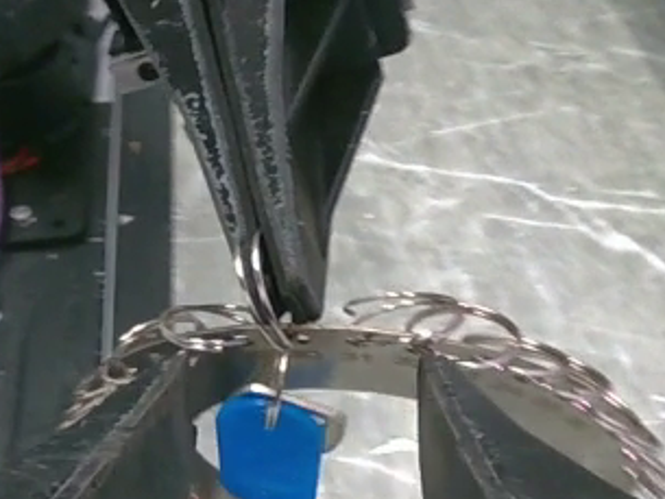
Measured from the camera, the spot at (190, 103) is 16 cm away.
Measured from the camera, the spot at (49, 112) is 52 cm away.
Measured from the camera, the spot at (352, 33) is 20 cm away.
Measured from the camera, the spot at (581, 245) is 50 cm away.
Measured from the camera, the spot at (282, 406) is 17 cm away.
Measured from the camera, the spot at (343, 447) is 43 cm away.
